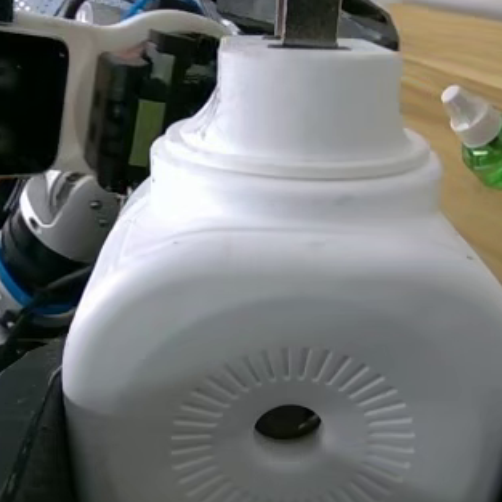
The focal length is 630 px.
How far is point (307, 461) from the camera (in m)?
0.079
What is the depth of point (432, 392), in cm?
7.3
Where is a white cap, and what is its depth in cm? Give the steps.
Position in the image: (477, 122)
Endpoints: (444, 91), (492, 138)
Apparent size = √((492 - 444)² + (138 - 91)²) = 67 px
Physical size ≈ 4.2 cm
Depth = focal length · physical size / apparent size = 630 · 4.2 / 67 = 39.5 cm
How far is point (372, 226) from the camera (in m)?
0.071
